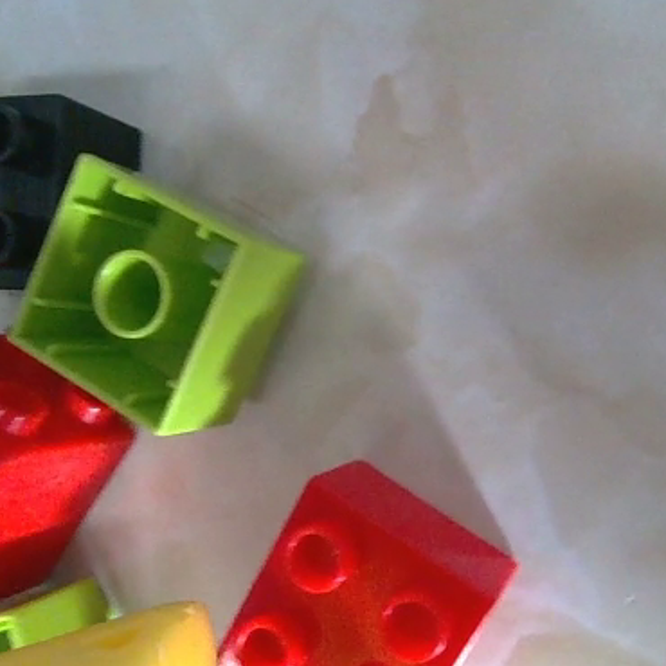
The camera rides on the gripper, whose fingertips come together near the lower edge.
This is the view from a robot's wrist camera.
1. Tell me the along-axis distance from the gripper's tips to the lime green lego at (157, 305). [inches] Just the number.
1.4
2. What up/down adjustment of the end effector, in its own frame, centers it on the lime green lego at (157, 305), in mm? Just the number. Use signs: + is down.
-33
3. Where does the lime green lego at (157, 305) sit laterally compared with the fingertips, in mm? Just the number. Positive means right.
-45
